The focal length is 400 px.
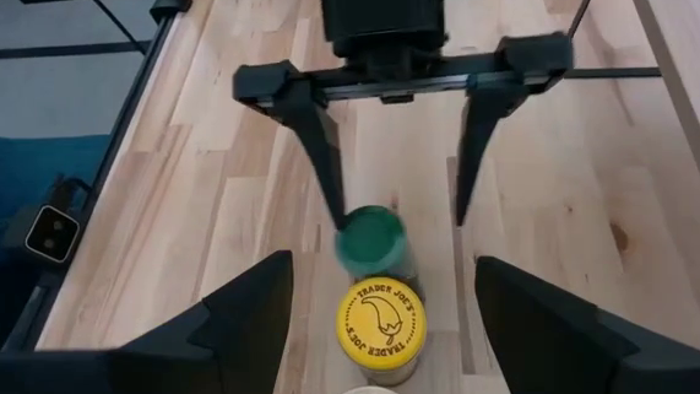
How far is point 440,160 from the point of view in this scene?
0.39m

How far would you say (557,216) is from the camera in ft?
1.13

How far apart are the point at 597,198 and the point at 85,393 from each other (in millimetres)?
396

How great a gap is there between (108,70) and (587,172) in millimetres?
1952

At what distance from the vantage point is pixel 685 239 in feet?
1.05

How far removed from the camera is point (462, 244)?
34.1cm

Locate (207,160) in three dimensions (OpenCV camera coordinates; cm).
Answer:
(-15.3, -3.9, 42.6)

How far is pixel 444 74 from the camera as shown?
0.727 ft

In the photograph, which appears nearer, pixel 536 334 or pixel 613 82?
pixel 536 334

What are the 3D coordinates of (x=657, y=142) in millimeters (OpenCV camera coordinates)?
(288, -50, 368)

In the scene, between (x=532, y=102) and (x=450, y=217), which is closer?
(x=450, y=217)

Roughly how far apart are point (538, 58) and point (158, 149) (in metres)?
0.40

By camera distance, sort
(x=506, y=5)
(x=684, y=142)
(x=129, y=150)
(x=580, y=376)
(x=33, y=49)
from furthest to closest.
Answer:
1. (x=33, y=49)
2. (x=506, y=5)
3. (x=129, y=150)
4. (x=684, y=142)
5. (x=580, y=376)

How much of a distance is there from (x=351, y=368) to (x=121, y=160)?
0.34m

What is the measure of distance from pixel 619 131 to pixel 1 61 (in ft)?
8.23

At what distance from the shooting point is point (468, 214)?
0.35m

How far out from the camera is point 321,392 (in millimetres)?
297

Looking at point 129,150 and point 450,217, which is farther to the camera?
point 129,150

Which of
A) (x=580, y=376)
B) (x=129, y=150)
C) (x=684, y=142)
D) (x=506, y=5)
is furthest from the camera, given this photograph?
(x=506, y=5)

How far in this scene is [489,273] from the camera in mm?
96

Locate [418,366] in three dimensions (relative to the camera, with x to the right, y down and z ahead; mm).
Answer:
(52, 128, 297)

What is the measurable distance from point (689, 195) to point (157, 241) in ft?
1.59

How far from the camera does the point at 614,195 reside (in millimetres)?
346
